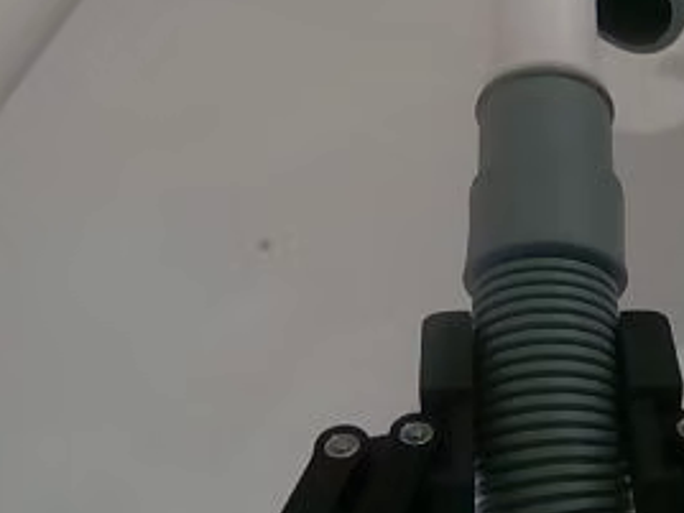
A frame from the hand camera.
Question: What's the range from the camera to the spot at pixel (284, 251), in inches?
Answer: 14.8 in

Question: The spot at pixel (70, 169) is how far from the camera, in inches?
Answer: 16.7 in

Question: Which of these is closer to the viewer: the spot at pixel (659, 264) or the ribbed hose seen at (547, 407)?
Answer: the ribbed hose seen at (547, 407)

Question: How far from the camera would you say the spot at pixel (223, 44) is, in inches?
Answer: 18.4 in

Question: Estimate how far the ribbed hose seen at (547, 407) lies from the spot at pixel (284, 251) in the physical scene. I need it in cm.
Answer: 23.4 cm

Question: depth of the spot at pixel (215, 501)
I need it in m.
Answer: 0.313 m

